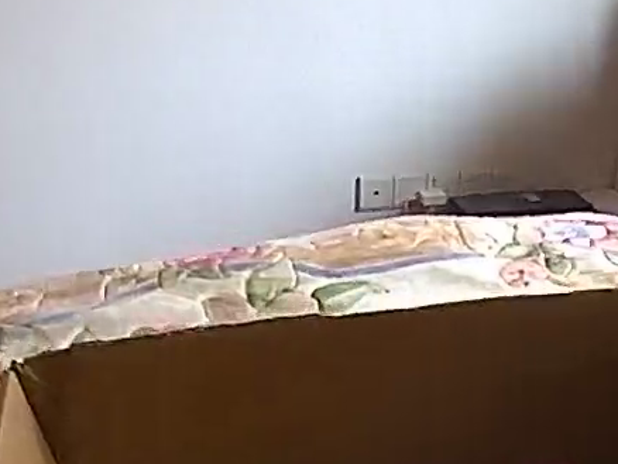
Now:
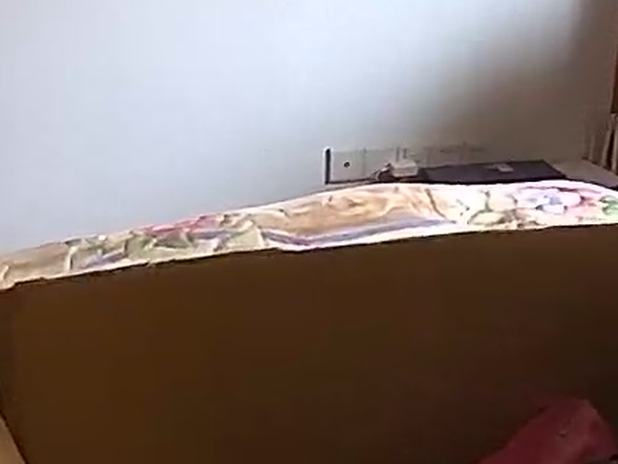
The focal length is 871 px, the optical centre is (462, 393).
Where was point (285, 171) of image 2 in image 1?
[315, 198]
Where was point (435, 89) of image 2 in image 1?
[463, 119]
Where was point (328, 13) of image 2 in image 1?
[357, 43]
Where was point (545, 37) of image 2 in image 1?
[572, 67]
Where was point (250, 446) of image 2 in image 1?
out of view
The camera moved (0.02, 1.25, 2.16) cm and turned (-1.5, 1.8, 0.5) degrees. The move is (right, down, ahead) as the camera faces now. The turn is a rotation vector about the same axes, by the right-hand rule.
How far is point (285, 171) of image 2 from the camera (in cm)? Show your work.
Same point in image 1: (315, 198)
Lens distortion: too large to triangulate
Depth: about 194.8 cm
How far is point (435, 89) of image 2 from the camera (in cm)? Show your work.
Same point in image 1: (463, 119)
Lens distortion: too large to triangulate
Depth: about 198.3 cm
